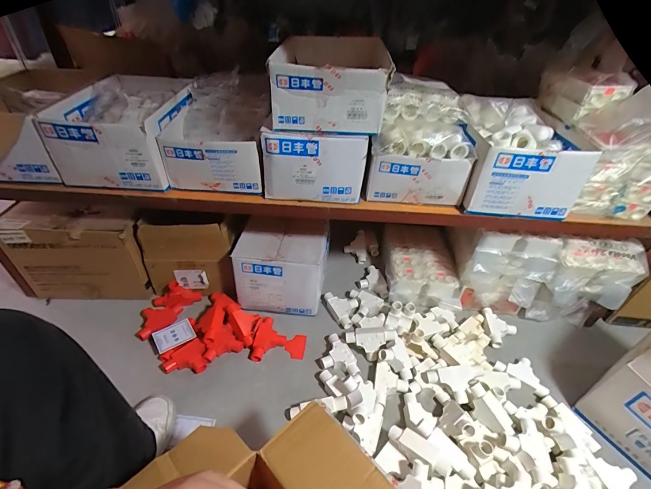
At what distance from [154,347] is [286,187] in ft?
1.509

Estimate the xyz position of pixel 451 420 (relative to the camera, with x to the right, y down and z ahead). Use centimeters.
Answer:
(23.3, 32.5, 61.4)

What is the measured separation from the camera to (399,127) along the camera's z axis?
61.8 centimetres

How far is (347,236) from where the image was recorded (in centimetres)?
104.2

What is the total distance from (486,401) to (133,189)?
789mm

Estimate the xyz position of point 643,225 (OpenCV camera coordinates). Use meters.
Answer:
(0.637, -0.039, 0.666)

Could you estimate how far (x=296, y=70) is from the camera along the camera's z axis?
515 millimetres

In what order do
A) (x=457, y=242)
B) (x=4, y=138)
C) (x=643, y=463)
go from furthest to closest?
(x=457, y=242), (x=643, y=463), (x=4, y=138)

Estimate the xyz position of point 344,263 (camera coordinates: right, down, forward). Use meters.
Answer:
(0.060, 0.058, 1.036)

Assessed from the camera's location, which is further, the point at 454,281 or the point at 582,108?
the point at 454,281

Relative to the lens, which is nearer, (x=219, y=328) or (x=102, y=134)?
(x=102, y=134)

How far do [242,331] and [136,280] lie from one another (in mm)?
285

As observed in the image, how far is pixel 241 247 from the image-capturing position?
0.749 m

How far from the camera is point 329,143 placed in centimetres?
60.1

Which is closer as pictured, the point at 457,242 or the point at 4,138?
the point at 4,138

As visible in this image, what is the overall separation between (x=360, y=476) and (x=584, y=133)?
2.315 feet

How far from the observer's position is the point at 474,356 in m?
0.738

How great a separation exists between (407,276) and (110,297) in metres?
0.741

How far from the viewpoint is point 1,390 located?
0.266 meters

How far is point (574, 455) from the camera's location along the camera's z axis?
22.53 inches

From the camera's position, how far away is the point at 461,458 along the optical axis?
552 mm

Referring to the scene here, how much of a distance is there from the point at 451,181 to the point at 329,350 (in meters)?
0.448

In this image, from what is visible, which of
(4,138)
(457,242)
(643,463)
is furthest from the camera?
(457,242)
